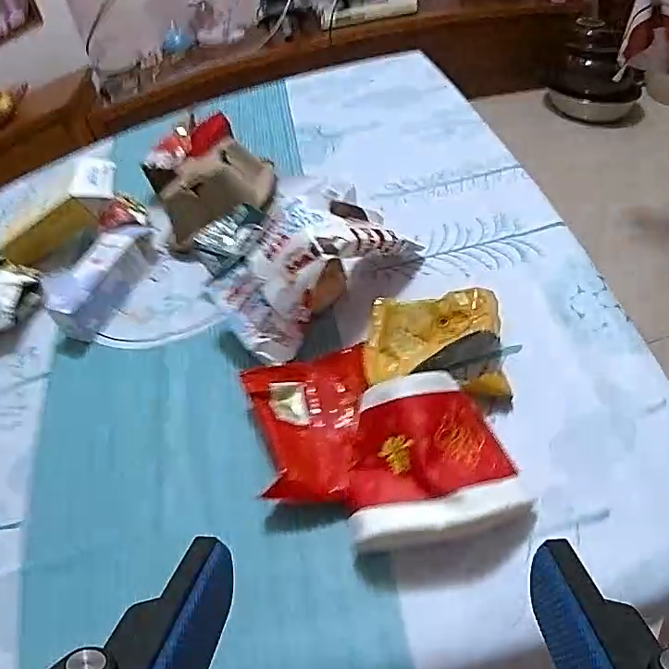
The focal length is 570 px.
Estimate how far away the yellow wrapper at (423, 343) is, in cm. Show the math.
Real size: about 7.9 cm
Edge pixels: (365, 343), (499, 343)
Size in pixels = 499 - 365 = 134 px
Depth = focal length * real size / size in pixels = 570 * 7.9 / 134 = 33.6 cm
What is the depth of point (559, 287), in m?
0.370
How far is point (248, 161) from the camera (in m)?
0.424
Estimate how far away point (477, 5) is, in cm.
169.4
